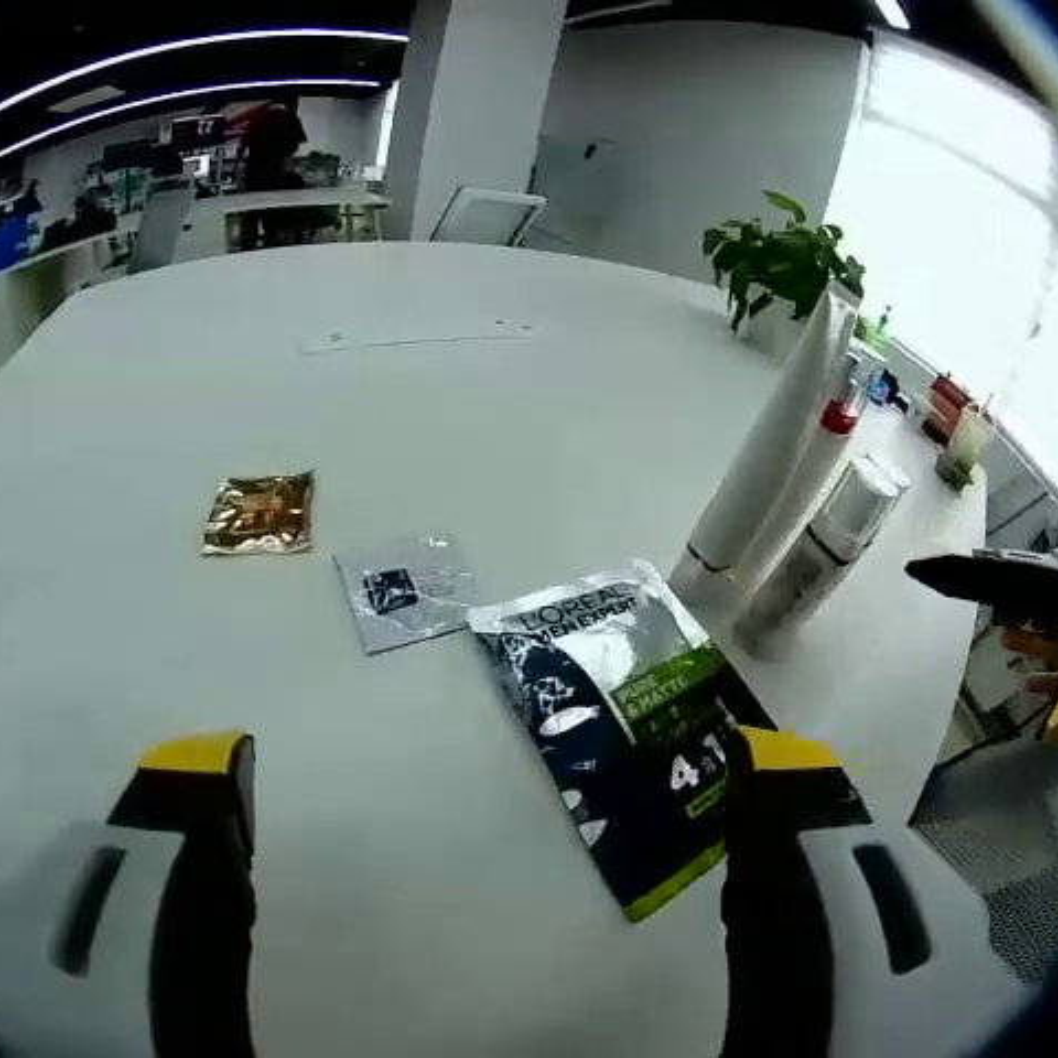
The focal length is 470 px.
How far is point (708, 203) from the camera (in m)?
1.96
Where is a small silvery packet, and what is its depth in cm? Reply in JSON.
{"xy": [413, 583], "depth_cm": 23.1}
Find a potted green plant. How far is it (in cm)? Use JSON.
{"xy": [774, 270], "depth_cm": 63.8}
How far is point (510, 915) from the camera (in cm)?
12.5
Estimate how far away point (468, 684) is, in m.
0.20
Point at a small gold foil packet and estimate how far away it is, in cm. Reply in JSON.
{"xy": [261, 516], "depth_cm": 24.5}
